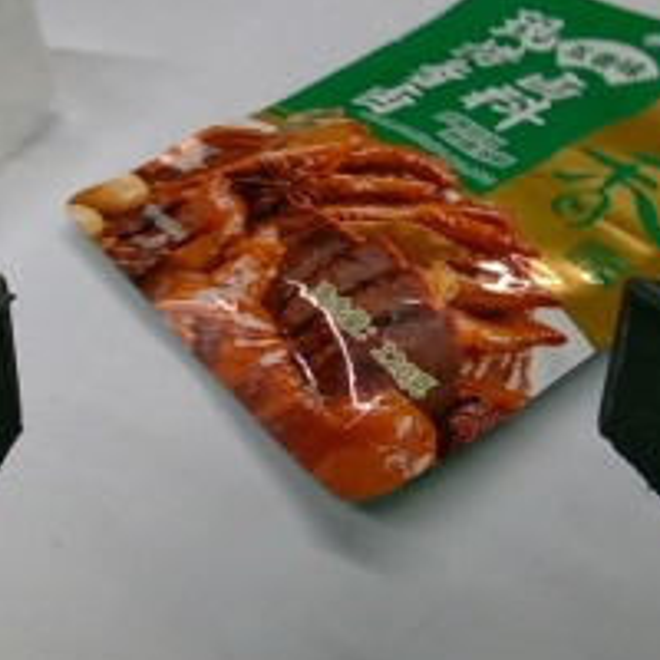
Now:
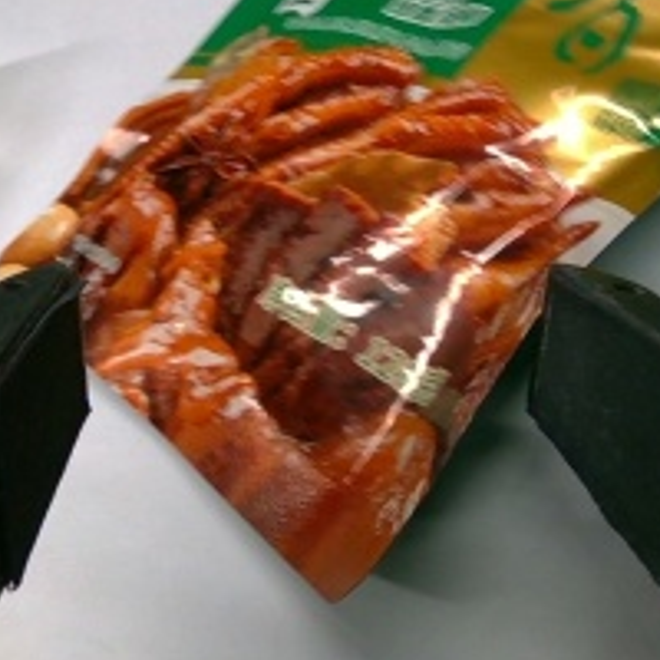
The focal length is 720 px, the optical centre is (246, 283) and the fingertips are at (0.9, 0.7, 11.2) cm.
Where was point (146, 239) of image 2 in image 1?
[216, 224]
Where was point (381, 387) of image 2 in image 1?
[384, 373]
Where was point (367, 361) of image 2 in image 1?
[379, 354]
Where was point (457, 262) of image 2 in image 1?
[455, 312]
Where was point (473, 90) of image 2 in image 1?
[491, 209]
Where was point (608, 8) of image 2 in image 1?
[592, 190]
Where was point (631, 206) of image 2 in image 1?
[588, 334]
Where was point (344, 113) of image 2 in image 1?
[395, 190]
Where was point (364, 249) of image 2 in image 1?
[393, 284]
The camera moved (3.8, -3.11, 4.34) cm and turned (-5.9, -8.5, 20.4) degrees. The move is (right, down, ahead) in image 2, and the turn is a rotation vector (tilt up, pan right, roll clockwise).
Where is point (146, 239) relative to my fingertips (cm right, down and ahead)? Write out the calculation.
Match in image 1: (216, 224)
Lens distortion: small
With the camera's turn undone = (216, 224) rotated by (5.9, 8.5, -20.4) degrees = (289, 145)
Parallax in x = 289 - 146 = 143 px
Pixels from centre = 289 - 246 = 43 px
Depth = (focal length × move right - pixels from centre × move ahead) / parallax = (720 × 3.8 - 43 × 4.34) / 143 = (2736 - 186.62) / 143 = 2549.38 / 143 = 17.8 cm
Right of the camera = (x - centre x) × depth / focal length = (146 - 246) × 17.8 / 720 = -2.5 cm
Down from the camera = (y - centre y) × depth / focal length = (239 - 283) × 17.8 / 720 = -1.1 cm
Offset = (right, down, depth) - fingertips = (-2.5, -1.1, 17.8) - (0.9, 0.7, 11.2) = (-3.4, -1.8, 6.6) cm
Would closing now pinch that exact spot? no
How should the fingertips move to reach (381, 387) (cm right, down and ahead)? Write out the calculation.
Match in image 1: (384, 373)
Lens distortion: small
With the camera's turn undone = (384, 373) rotated by (5.9, 8.5, -20.4) degrees = (507, 227)
Parallax in y = 227 - 387 = -160 px
Pixels from centre = 227 - 283 = -56 px
Depth = (focal length × move down - pixels from centre × move ahead) / parallax = (720 × (-3.11) - (-56) × 4.34) / (-160) = (-2239.2 - (-243.04)) / (-160) = -1996.16 / (-160) = 12.5 cm
Right of the camera = (x - centre x) × depth / focal length = (381 - 246) × 12.5 / 720 = 2.3 cm
Down from the camera = (y - centre y) × depth / focal length = (387 - 283) × 12.5 / 720 = 1.8 cm
Offset = (right, down, depth) - fingertips = (2.3, 1.8, 12.5) - (0.9, 0.7, 11.2) = (1.4, 1.1, 1.3) cm
Would closing now pinch that exact spot? maybe
